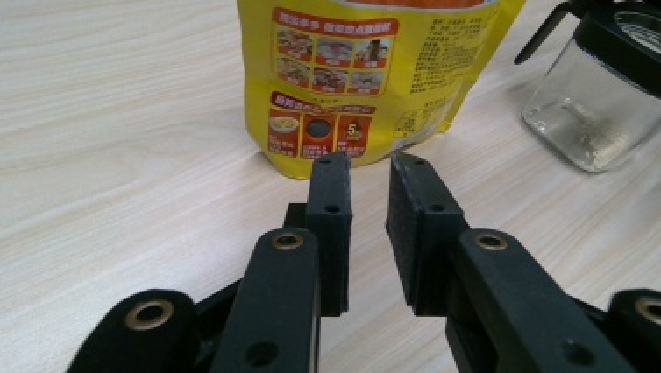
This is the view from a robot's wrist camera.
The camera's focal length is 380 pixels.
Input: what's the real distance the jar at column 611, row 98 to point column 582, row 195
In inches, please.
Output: Around 2.4 inches, point to point.
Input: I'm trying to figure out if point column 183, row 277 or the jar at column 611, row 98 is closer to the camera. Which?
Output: The closer one is point column 183, row 277.
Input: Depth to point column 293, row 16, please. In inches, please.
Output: Somewhere near 5.7 inches.
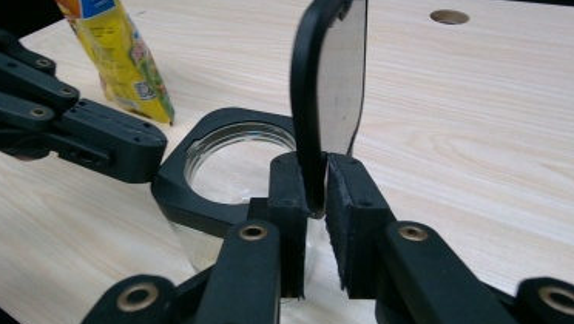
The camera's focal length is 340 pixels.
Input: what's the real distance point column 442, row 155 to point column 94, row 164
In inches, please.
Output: Around 9.6 inches, point to point.
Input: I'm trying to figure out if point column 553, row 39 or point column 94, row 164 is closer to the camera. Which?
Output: The closer one is point column 94, row 164.
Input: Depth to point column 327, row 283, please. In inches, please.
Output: Somewhere near 7.9 inches.
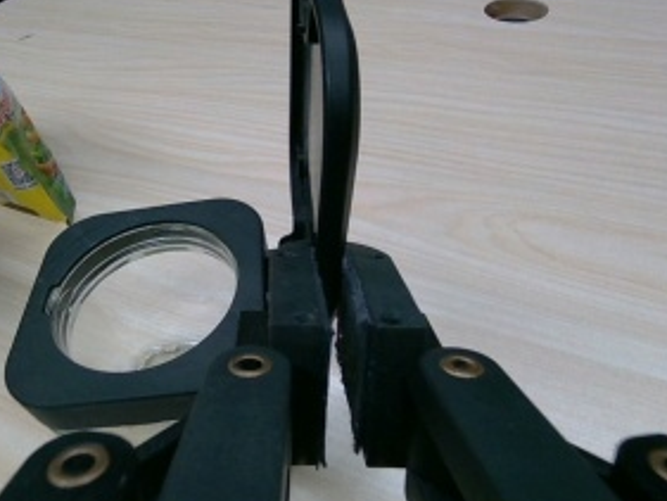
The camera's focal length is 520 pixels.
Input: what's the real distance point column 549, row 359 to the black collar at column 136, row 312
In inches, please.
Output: Around 7.4 inches, point to point.
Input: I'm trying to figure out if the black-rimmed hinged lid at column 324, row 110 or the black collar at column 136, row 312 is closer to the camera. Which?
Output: The closer one is the black-rimmed hinged lid.
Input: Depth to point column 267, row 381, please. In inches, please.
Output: Somewhere near 2.7 inches.
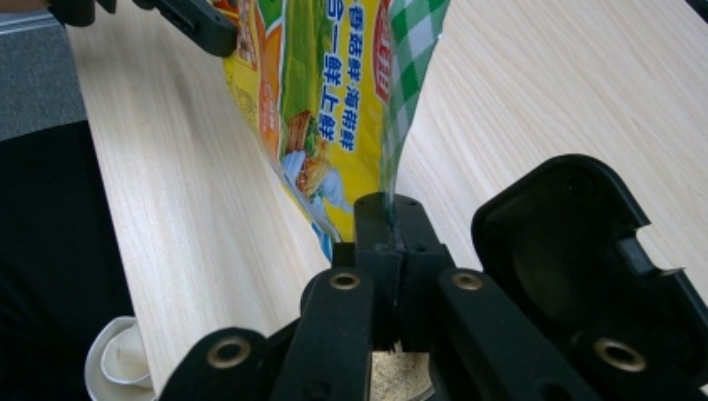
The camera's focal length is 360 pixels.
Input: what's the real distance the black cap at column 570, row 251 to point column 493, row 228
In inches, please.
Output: Around 1.4 inches, point to point.
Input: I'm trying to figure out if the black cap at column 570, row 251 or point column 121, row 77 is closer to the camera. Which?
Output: The closer one is the black cap at column 570, row 251.
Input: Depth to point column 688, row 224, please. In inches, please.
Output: Somewhere near 11.5 inches.
